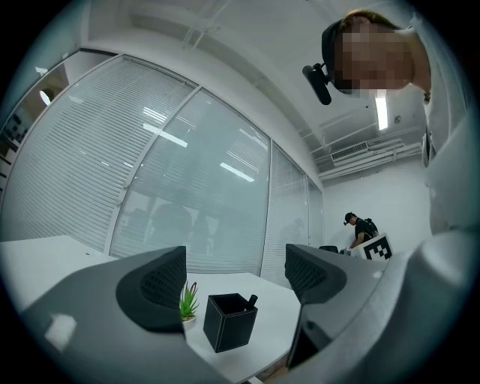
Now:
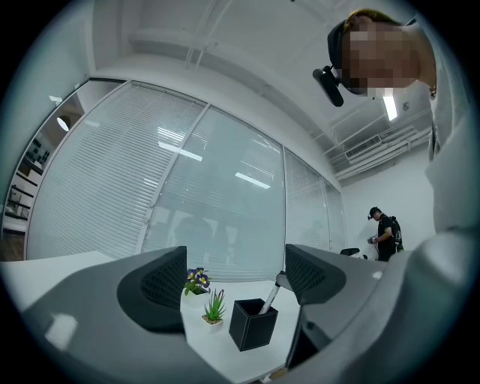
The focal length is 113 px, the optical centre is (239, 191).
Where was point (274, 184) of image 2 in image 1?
[259, 178]
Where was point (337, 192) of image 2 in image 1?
[319, 191]
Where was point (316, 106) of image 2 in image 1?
[309, 106]
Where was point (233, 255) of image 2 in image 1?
[212, 246]
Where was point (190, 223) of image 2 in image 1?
[168, 211]
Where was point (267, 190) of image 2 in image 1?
[251, 183]
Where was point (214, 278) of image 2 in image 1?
[192, 269]
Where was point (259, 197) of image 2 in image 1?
[243, 188]
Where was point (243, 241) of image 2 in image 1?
[223, 233]
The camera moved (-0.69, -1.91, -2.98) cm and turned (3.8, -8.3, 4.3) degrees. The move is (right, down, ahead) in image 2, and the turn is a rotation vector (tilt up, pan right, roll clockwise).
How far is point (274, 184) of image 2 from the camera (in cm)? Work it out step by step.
In image 1: (259, 178)
Lens distortion: small
Without the rotation = (259, 178) rotated by (-3.8, 8.3, -4.3) degrees = (275, 183)
Parallax in x = 275 - 274 = 1 px, too small to triangulate
Depth by eye ≈ 112.2 cm
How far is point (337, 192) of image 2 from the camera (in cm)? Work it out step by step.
In image 1: (319, 191)
Lens distortion: too large to triangulate
Depth by eye ≈ 216.2 cm
